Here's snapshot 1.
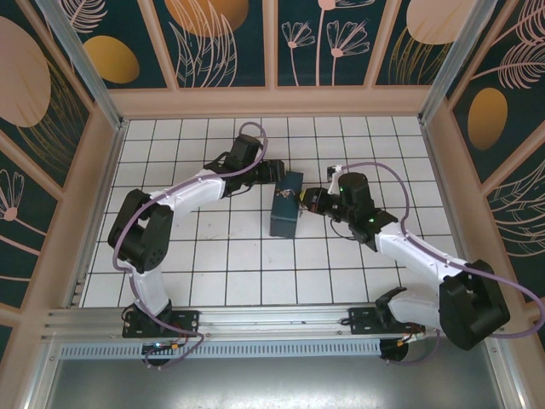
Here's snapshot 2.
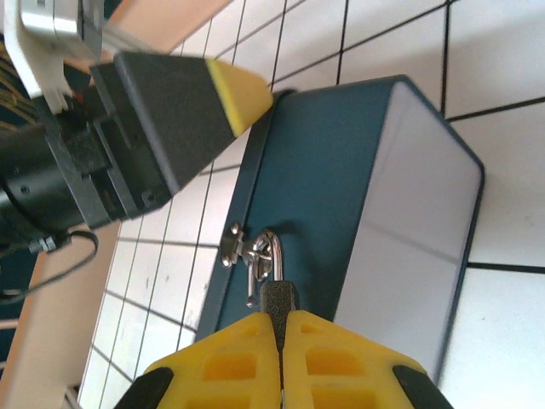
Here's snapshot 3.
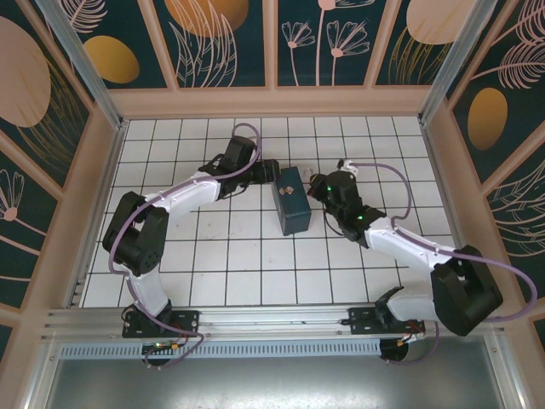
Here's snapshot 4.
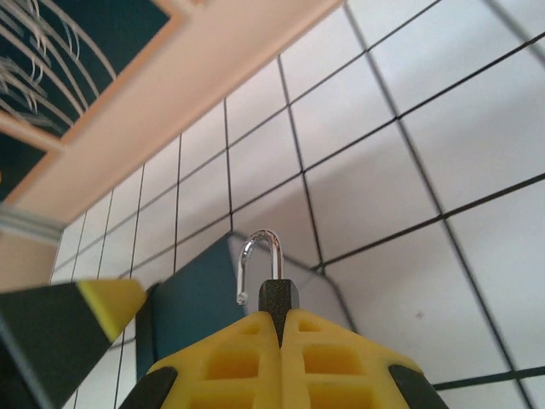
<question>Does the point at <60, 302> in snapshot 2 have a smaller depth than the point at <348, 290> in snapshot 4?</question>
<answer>no</answer>
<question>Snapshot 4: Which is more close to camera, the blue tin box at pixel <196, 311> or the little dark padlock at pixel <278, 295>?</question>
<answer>the little dark padlock</answer>
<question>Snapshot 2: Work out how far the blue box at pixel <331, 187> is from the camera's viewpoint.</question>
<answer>0.133 metres</answer>
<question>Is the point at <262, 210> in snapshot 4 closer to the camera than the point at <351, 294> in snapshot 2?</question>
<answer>no</answer>
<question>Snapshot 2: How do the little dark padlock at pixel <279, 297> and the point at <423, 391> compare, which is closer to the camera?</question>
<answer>the point at <423, 391></answer>
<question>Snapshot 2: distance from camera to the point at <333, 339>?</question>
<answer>0.073 metres</answer>
